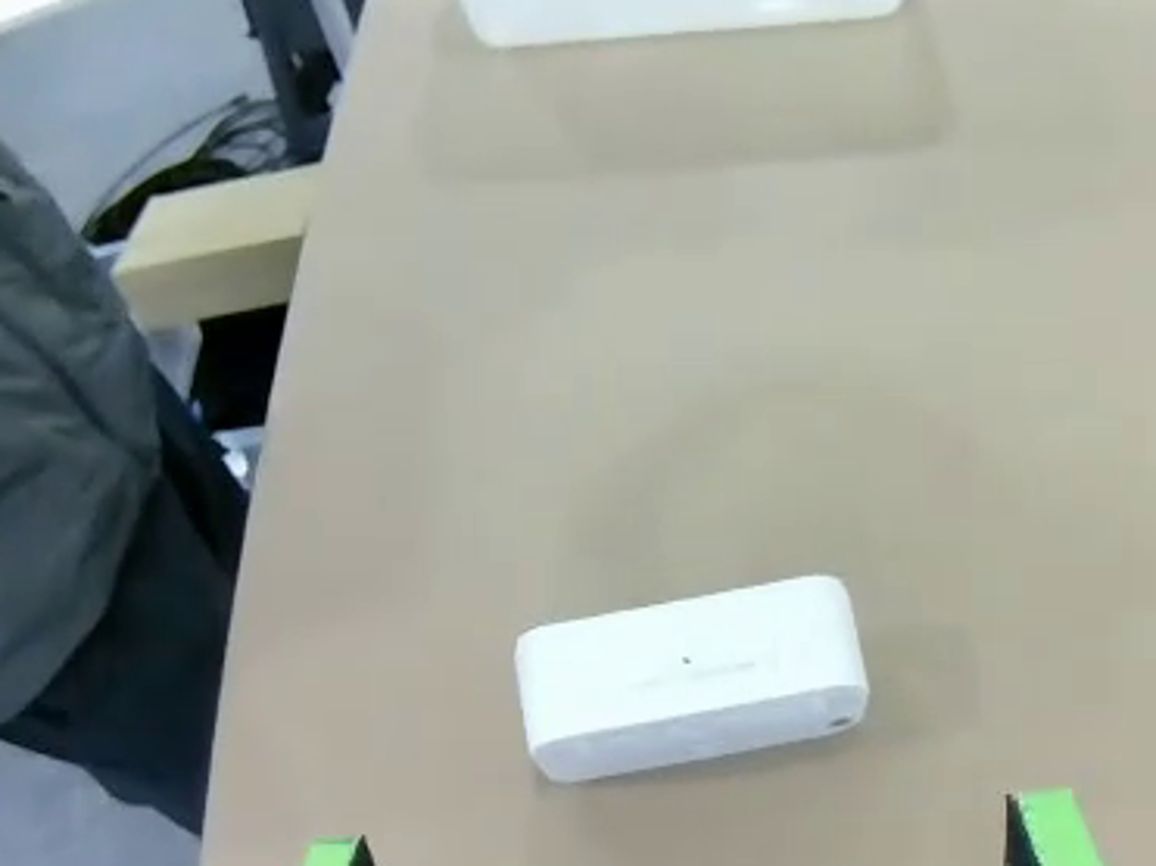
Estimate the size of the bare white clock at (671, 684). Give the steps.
Physical size ≈ 13.1 cm
Opposite edges: (520, 713), (857, 649)
Size in the image = √((857 - 520)² + (713 - 649)²) = 343 px
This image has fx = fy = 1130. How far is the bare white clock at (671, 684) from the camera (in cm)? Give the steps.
Depth = focal length · physical size / size in the image = 1130 · 13.1 / 343 = 43.2 cm
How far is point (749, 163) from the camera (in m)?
0.650
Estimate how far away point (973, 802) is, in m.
0.462
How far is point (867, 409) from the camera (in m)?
0.561
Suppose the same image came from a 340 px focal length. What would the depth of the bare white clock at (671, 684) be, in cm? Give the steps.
Depth = focal length · physical size / size in the image = 340 · 13.1 / 343 = 13.0 cm
